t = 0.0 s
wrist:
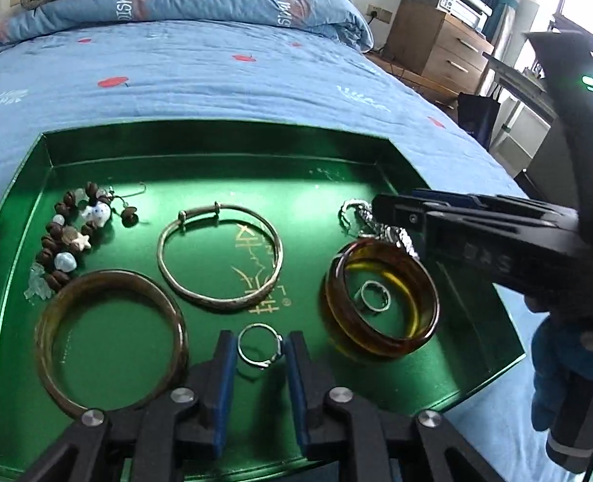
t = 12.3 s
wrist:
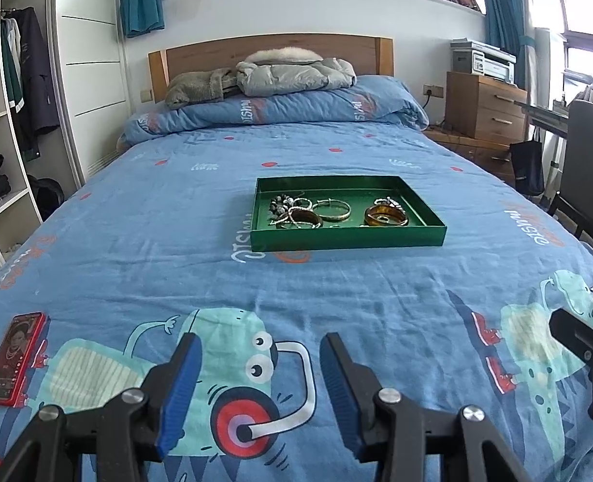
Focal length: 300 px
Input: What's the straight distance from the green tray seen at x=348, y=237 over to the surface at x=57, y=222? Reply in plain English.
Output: Straight line: 69.6cm.
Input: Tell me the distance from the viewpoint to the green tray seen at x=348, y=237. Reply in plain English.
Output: 41.5cm or so.
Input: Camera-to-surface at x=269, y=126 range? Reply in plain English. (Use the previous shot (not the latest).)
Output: Roughly 21.9cm.
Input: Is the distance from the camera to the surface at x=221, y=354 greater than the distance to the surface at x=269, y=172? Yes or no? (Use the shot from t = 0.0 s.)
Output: no
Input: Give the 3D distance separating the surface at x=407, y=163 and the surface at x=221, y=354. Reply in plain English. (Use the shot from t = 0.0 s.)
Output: roughly 22.0cm
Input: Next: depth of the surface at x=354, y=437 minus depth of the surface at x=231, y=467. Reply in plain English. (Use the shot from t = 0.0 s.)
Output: -3.3cm, approximately.
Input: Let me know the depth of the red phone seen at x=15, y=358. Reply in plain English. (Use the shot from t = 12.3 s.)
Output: 23.5cm or so.
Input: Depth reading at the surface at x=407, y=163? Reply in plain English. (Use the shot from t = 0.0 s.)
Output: Maybe 24.2cm.
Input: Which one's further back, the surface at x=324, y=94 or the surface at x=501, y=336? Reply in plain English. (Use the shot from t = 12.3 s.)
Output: The surface at x=324, y=94, it's more distant.
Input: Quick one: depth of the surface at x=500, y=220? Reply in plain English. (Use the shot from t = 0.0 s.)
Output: That's 10.0cm.
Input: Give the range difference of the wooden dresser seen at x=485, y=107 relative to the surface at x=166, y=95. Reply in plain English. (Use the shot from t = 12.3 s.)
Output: Depth difference is 22.1cm.
